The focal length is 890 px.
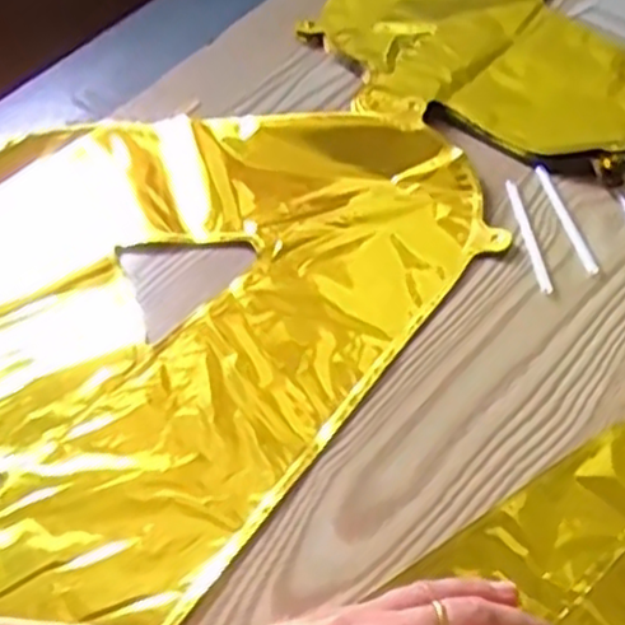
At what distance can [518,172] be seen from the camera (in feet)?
1.649

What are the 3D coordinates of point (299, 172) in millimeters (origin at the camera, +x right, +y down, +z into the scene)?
(-7, -82, 524)

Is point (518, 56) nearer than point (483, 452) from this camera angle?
No

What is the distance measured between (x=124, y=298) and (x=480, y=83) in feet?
0.856

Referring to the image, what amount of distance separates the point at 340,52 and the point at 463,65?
8.3cm

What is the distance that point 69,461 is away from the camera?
39.8 centimetres

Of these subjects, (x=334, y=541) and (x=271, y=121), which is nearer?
(x=334, y=541)

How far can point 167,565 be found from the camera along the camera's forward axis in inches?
14.21

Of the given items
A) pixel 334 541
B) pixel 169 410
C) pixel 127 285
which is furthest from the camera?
pixel 127 285

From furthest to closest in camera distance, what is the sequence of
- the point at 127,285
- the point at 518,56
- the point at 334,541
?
the point at 518,56, the point at 127,285, the point at 334,541

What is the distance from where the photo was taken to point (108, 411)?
1.369ft

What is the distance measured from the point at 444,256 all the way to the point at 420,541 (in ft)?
0.530

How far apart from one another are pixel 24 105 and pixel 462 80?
11.99 inches

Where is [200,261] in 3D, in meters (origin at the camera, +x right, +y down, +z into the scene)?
(-0.060, -0.027, 0.482)

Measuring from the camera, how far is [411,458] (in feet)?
1.249

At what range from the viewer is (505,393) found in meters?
0.400

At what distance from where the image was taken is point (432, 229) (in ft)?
1.542

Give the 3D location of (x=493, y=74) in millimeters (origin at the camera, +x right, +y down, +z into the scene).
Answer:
(113, -149, 559)

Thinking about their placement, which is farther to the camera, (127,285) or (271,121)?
(271,121)

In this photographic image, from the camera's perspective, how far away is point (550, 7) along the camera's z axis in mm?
609

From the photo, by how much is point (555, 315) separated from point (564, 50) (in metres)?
0.227

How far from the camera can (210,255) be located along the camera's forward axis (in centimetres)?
48.5

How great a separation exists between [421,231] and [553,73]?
0.166 m
